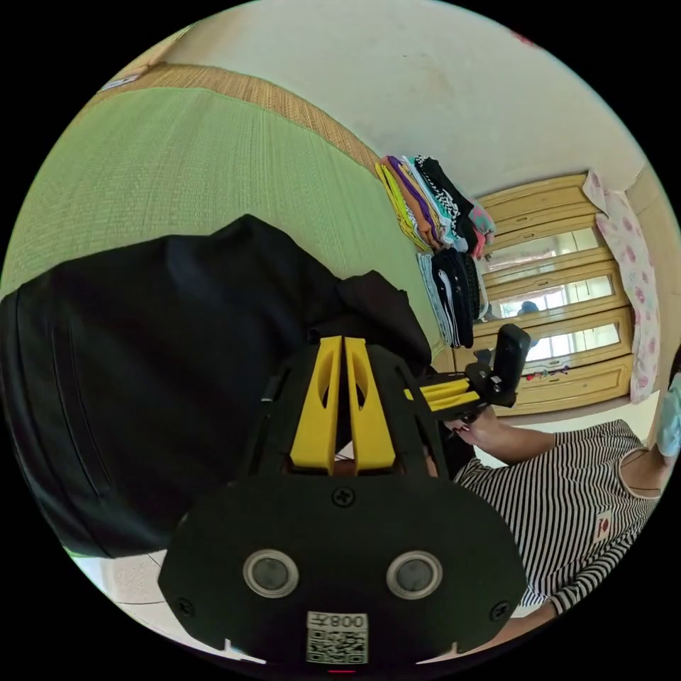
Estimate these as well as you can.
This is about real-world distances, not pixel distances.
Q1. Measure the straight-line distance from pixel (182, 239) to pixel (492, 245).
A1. About 221.5 centimeters.

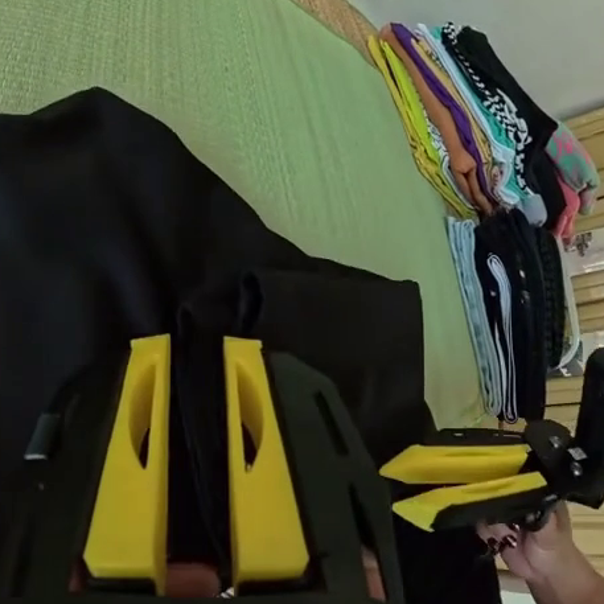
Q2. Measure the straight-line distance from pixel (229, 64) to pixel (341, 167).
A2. About 22.7 centimeters.

